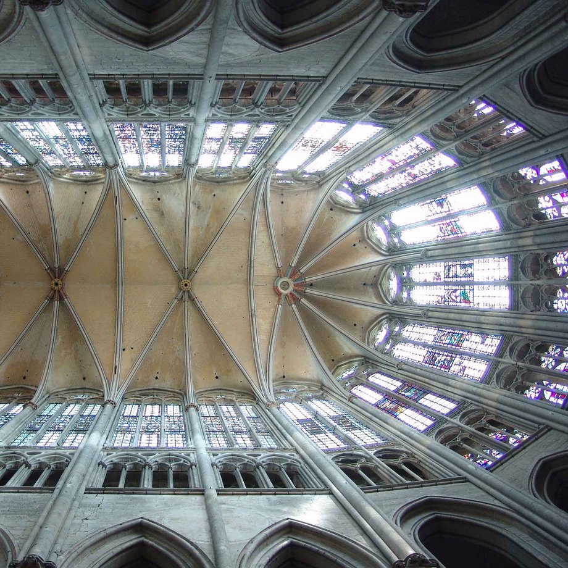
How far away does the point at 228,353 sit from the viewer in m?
25.2

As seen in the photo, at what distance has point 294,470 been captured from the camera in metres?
15.3

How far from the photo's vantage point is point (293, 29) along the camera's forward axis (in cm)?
1179

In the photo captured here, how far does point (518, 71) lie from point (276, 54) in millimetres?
5682

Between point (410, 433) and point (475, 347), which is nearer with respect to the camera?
point (410, 433)

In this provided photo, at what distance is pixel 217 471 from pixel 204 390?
32.1 feet

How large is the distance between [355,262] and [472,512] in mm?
16261

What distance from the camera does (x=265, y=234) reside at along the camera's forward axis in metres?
26.7

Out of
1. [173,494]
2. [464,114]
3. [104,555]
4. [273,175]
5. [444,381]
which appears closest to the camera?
[104,555]

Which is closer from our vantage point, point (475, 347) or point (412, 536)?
point (412, 536)

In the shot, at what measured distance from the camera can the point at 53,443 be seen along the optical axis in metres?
15.8

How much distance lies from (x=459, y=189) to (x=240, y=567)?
46.9 feet

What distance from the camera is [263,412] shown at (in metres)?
21.2

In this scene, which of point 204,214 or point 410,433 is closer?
point 410,433

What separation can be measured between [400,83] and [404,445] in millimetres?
10876

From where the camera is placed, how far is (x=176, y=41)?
11.5m

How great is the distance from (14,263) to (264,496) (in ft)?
57.9

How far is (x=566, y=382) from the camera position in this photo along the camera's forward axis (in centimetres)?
1576

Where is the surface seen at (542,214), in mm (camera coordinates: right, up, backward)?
(8539, 2290, -17266)

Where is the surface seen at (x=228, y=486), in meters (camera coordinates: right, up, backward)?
(-1.56, -5.63, -14.59)

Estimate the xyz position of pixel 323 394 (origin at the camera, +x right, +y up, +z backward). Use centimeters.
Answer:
(183, -507, -2409)

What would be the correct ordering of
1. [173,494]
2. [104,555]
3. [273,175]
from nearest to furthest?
[104,555], [173,494], [273,175]

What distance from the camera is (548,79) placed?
1334 centimetres
